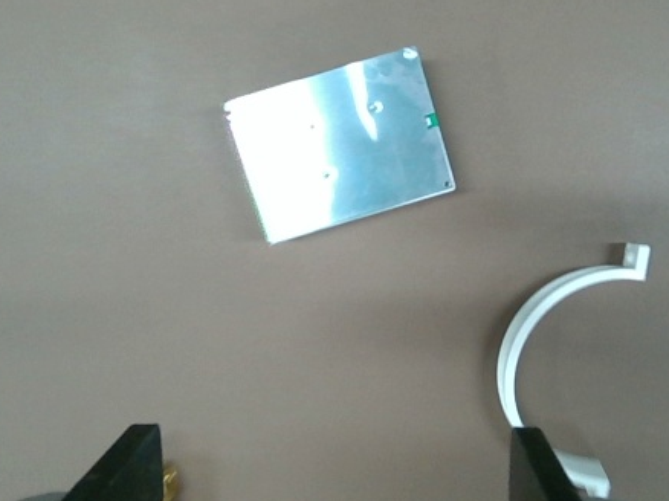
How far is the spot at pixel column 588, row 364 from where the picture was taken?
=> 44.2 centimetres
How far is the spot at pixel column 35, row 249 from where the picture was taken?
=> 45.1 centimetres
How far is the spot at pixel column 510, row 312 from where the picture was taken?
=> 44.0 centimetres
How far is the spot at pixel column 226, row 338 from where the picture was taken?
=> 45.4 centimetres
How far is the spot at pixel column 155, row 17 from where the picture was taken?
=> 42.3 centimetres
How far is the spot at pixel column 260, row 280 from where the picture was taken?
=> 44.6 centimetres
